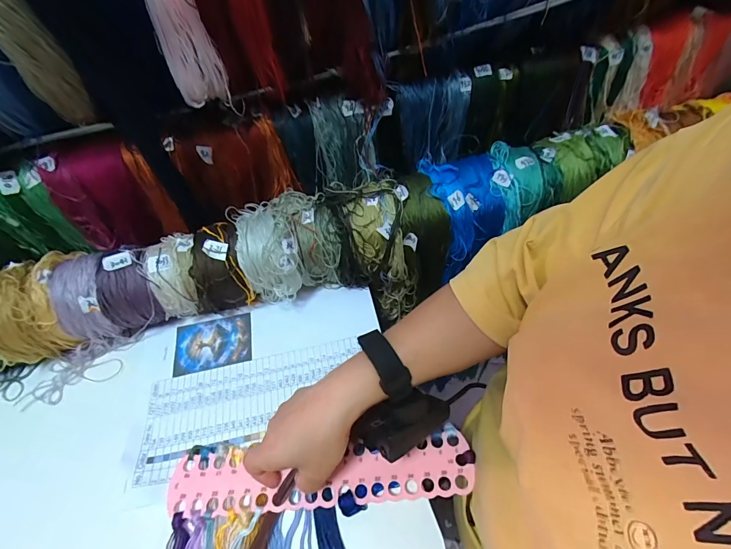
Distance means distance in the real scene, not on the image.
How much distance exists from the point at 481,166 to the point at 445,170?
0.047m

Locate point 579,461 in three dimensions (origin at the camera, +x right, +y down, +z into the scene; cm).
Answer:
(12.2, 10.7, 20.9)

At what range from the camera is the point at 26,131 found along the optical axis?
0.456 metres

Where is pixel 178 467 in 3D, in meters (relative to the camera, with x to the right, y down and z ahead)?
(-0.189, 0.195, 0.368)

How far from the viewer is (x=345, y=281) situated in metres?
0.472

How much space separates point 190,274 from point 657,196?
432 mm

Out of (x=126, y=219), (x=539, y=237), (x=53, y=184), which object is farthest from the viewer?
(x=126, y=219)

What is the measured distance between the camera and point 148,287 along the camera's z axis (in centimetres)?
42.2

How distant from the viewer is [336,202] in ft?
1.487

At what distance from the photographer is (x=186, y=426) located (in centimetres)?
40.2

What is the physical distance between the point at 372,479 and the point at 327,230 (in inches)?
10.75

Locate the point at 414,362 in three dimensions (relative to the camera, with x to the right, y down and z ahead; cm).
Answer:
(4.2, 7.6, 31.6)

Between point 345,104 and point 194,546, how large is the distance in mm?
539

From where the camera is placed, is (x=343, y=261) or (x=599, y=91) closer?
(x=343, y=261)

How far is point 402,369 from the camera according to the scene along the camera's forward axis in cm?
30.8

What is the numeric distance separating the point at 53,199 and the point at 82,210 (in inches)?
1.31

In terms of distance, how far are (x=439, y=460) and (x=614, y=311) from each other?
22.7cm

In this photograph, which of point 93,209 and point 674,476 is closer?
point 674,476

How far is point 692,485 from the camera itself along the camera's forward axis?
0.159 meters

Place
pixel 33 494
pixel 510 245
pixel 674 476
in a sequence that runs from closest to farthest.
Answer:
1. pixel 674 476
2. pixel 510 245
3. pixel 33 494

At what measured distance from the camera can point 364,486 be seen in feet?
1.138

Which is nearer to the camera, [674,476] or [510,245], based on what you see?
[674,476]

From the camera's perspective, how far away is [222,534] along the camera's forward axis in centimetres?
33.2
